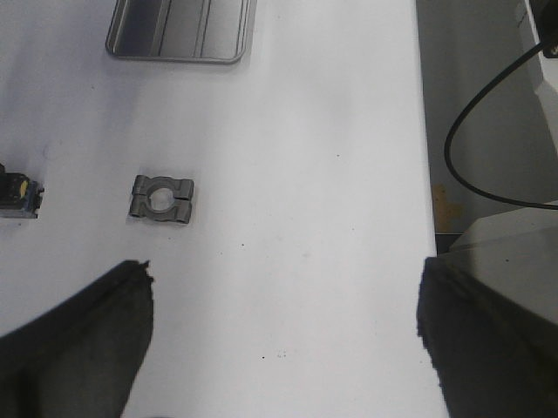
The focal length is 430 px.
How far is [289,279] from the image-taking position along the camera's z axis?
0.36 meters

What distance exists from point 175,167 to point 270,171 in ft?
0.29

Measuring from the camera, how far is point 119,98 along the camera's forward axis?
432 millimetres

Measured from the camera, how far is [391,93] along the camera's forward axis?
42.6 centimetres

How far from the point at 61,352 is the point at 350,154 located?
352 millimetres

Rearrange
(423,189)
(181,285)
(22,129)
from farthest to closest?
(22,129) > (423,189) > (181,285)

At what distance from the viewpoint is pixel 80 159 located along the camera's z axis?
408 mm

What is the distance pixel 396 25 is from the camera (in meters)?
0.46

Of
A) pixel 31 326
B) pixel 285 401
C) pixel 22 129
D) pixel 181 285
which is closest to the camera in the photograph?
pixel 31 326

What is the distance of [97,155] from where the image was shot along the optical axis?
409 mm

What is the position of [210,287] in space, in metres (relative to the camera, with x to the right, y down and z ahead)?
(-0.058, 0.082, 0.359)

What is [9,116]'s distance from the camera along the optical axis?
0.43 metres

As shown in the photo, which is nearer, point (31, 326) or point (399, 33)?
point (31, 326)

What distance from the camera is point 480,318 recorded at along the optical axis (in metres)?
0.08

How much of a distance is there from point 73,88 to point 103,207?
0.14m

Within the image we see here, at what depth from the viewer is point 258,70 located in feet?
1.45

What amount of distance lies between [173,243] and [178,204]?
0.04 m

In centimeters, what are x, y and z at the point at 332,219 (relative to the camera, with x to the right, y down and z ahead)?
(4.7, 2.6, 37.9)

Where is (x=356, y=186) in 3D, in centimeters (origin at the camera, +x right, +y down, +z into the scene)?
(7.0, -0.3, 39.0)

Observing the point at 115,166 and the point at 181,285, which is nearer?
the point at 181,285

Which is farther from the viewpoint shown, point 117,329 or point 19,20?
point 19,20

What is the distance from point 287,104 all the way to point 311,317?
205 millimetres

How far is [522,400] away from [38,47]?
522mm
